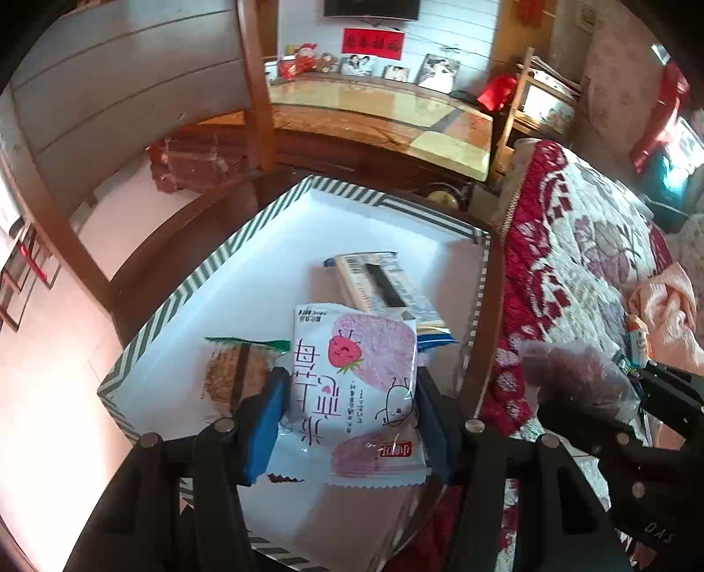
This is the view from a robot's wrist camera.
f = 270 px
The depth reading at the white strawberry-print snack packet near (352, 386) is 10 cm.
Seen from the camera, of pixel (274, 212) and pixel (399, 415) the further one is pixel (274, 212).
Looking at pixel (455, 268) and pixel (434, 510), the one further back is pixel (455, 268).
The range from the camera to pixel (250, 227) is 25 cm.
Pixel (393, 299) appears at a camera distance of 19 cm.
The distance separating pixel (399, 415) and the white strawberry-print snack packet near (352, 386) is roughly 2 cm.
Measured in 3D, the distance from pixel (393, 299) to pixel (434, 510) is 16 cm.
